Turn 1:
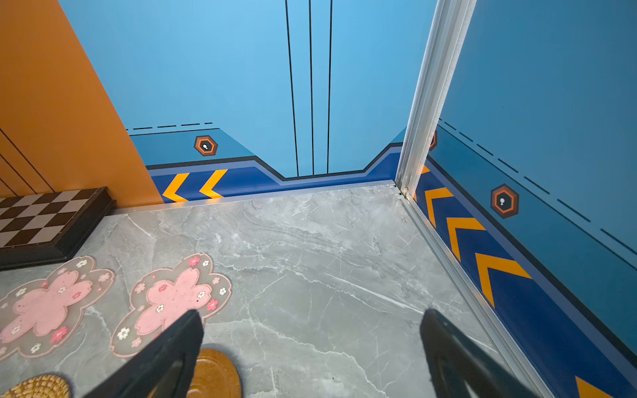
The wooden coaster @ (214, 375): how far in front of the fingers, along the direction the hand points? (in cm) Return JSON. {"estimate_cm": 8.1}
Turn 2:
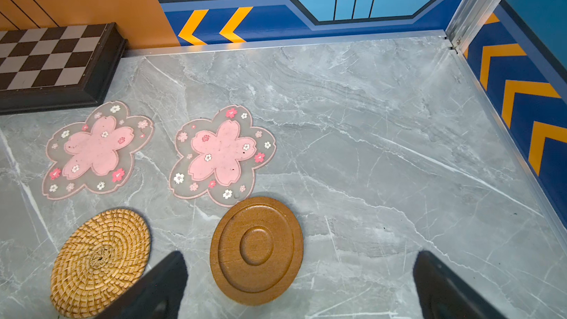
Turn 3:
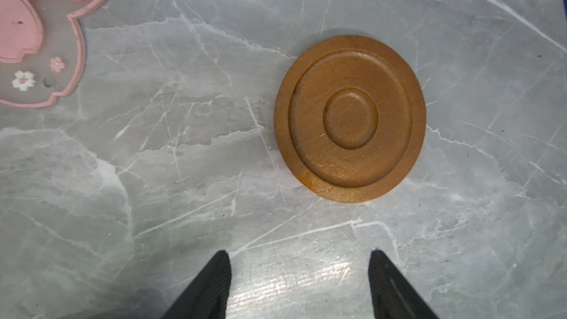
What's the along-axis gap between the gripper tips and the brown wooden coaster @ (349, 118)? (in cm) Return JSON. {"estimate_cm": 8.9}
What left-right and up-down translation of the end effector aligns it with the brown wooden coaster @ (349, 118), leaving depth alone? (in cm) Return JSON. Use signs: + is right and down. {"right_cm": 3.8, "down_cm": -1.9}
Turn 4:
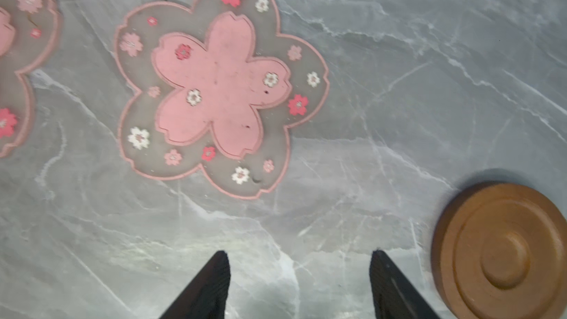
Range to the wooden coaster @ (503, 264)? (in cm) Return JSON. {"estimate_cm": 17.7}
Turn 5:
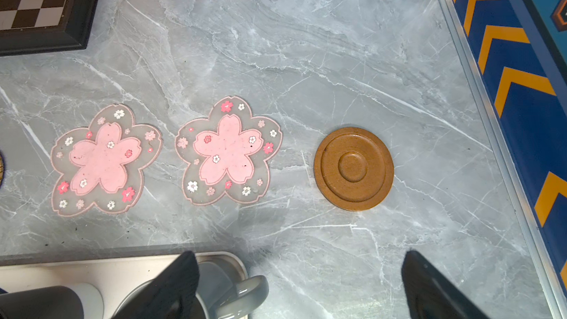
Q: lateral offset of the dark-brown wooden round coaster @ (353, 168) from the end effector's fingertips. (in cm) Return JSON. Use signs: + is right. {"right_cm": 7.8}
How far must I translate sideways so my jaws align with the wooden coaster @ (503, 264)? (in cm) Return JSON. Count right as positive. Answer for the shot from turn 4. {"right_cm": 15.7}
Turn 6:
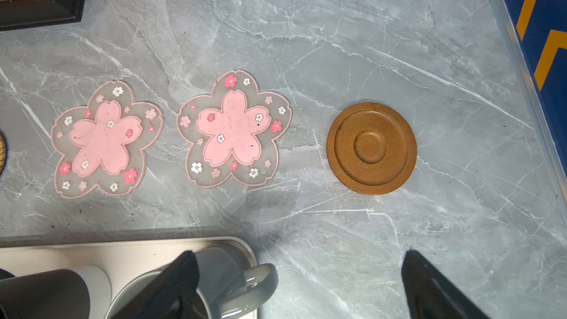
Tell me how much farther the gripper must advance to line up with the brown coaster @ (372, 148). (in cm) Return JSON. {"estimate_cm": 18.7}
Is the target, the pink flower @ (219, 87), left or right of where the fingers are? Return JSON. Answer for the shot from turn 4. {"estimate": "left"}
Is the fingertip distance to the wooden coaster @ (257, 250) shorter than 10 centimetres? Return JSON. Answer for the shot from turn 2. {"estimate": false}
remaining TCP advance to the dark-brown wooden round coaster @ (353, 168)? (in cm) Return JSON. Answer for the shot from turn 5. {"estimate_cm": 20.5}
